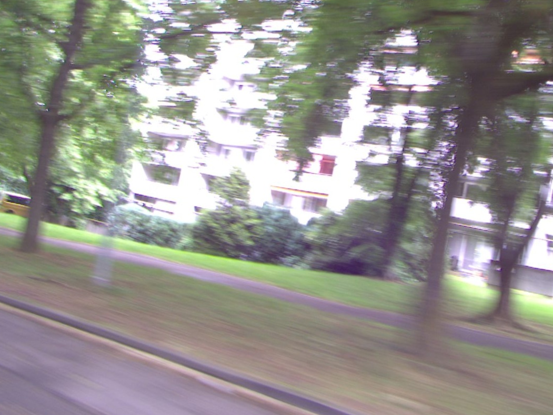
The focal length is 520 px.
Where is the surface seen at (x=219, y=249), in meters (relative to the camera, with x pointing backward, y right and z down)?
(-27.72, -2.95, 2.14)

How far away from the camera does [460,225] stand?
6129 millimetres

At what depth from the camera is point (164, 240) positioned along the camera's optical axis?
104 feet

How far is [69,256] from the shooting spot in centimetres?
1344

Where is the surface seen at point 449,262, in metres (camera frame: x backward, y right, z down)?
(-6.09, 2.09, 0.64)

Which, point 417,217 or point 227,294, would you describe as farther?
point 417,217

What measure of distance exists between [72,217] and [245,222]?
1555cm

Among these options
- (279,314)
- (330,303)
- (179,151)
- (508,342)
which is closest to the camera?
(279,314)

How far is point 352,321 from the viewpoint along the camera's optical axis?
9.58m

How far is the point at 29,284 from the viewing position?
28.0ft

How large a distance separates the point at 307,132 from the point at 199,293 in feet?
32.1

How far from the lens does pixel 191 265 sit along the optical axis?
55.9ft

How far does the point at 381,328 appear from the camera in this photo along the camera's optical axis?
9.12 meters

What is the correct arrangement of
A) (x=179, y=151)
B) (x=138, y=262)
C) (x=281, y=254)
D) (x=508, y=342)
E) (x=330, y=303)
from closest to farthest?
1. (x=508, y=342)
2. (x=330, y=303)
3. (x=138, y=262)
4. (x=281, y=254)
5. (x=179, y=151)

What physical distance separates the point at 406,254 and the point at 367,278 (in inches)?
158

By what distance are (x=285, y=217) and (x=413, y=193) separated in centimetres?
924

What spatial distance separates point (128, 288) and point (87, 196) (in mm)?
29005

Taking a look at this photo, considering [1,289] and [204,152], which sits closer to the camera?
[1,289]

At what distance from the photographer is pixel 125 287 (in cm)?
951

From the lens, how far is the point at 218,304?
9.17m

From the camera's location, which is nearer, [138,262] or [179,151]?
[138,262]

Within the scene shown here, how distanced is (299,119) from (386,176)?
5172mm

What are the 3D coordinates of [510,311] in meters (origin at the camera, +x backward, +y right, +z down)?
(-12.26, 5.80, 2.48)
